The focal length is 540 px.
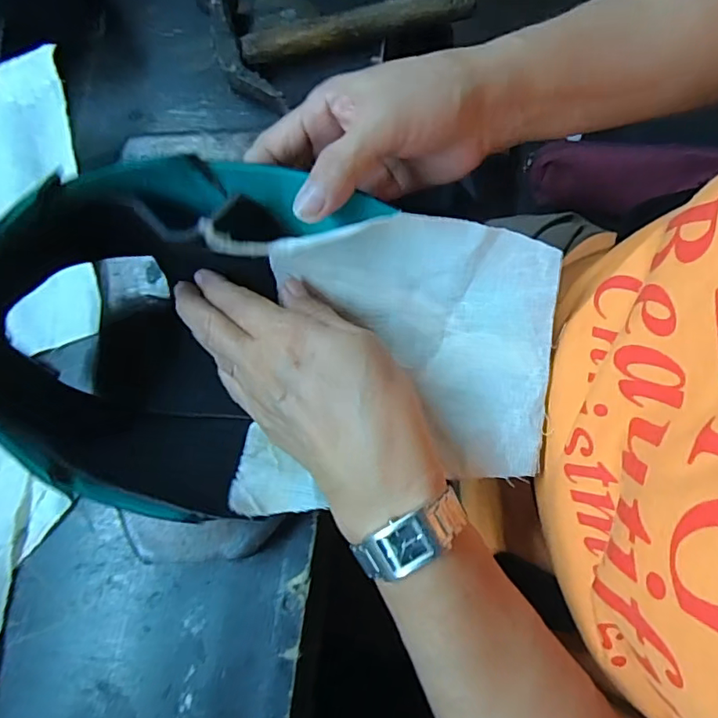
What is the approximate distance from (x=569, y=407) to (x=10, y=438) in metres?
0.27

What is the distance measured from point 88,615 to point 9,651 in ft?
0.16

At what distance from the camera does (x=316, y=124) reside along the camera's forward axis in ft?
0.89

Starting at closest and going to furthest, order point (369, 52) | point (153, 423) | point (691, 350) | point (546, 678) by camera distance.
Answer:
point (691, 350) < point (546, 678) < point (153, 423) < point (369, 52)

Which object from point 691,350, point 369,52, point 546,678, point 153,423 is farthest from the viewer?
point 369,52

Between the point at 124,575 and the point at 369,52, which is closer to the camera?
the point at 124,575

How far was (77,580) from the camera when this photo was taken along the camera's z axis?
0.33m

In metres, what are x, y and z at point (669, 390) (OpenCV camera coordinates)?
(0.133, 0.013, 0.220)

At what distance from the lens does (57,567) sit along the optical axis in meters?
0.33

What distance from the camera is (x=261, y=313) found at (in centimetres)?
27.2

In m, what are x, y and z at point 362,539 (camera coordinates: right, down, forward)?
(0.002, 0.081, 0.239)

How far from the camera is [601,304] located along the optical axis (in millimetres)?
276

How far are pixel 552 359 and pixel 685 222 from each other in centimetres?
9.5

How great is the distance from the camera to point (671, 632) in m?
0.18

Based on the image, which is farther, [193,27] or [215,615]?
[193,27]

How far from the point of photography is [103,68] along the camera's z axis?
40.4 centimetres

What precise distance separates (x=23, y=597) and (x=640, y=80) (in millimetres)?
454

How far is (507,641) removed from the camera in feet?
0.75

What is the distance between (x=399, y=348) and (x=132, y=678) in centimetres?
24.3

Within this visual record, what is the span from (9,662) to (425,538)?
0.27m

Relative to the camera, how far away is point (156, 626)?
12.52 inches

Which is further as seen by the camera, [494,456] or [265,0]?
[265,0]

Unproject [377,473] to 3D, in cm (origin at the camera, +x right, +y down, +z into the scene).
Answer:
(0.9, 4.9, 23.1)
